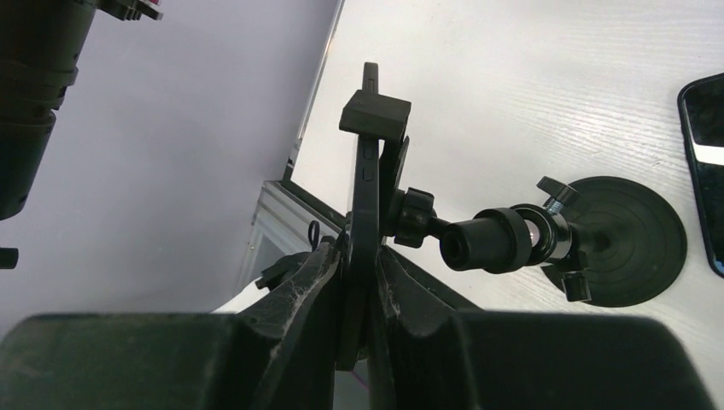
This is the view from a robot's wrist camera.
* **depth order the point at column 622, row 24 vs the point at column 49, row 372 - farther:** The point at column 622, row 24
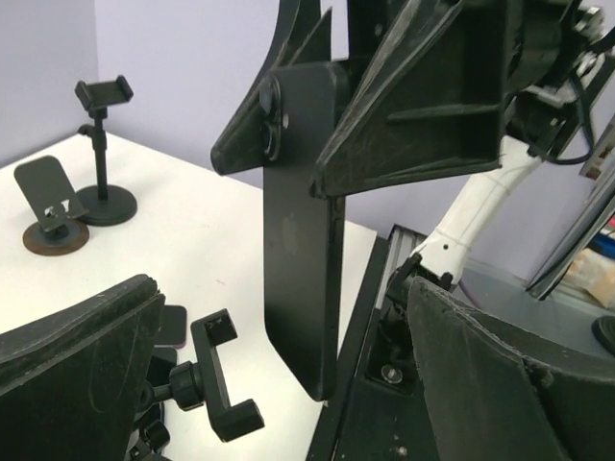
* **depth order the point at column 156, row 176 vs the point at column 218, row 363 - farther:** The point at column 156, row 176
